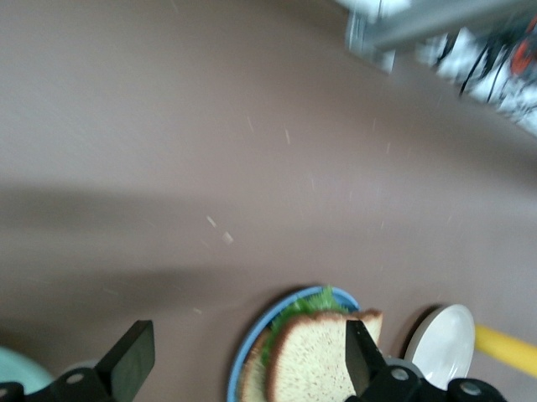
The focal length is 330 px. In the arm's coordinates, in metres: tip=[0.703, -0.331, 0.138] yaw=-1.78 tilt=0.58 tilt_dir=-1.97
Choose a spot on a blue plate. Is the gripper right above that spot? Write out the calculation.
Blue plate: at (341, 296)
Where the gripper would land: (172, 253)
Gap right in the image ~ 0.178 m
Gap up in the image ~ -0.082 m
Image right, in the arm's axes = (cos(yaw), sin(yaw)) = (cos(-1.78), sin(-1.78)) = (-0.208, -0.978)
Image up, in the arm's axes = (-sin(yaw), cos(yaw)) = (0.978, -0.208)
Move = gap right * image right + gap up * image up = 0.178 * (-0.208, -0.978) + (-0.082) * (0.978, -0.208) = (-0.117, -0.157) m
Target = tip + move = (0.703, -0.331) + (-0.117, -0.157) = (0.586, -0.488) m
Length of the move = sqrt((-0.117)**2 + (-0.157)**2) = 0.196 m
Lined up (within 0.02 m)? 0.196 >= 0.02, so no
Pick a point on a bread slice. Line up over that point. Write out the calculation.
Bread slice: at (306, 370)
Where the gripper would land: (172, 253)
Gap right in the image ~ 0.105 m
Gap up in the image ~ -0.127 m
Image right, in the arm's axes = (cos(yaw), sin(yaw)) = (cos(-1.78), sin(-1.78)) = (-0.208, -0.978)
Image up, in the arm's axes = (-sin(yaw), cos(yaw)) = (0.978, -0.208)
Move = gap right * image right + gap up * image up = 0.105 * (-0.208, -0.978) + (-0.127) * (0.978, -0.208) = (-0.146, -0.076) m
Target = tip + move = (0.703, -0.331) + (-0.146, -0.076) = (0.557, -0.407) m
Length of the move = sqrt((-0.146)**2 + (-0.076)**2) = 0.165 m
Lined up before moving (within 0.02 m)? 0.165 >= 0.02, so no
